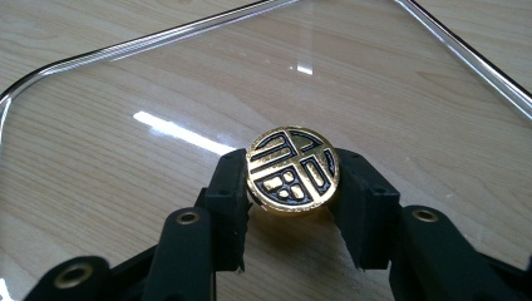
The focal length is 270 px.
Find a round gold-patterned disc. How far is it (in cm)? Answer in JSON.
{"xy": [290, 157], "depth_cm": 8.8}
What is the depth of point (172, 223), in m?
0.06
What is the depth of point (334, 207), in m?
0.10
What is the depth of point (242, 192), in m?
0.08
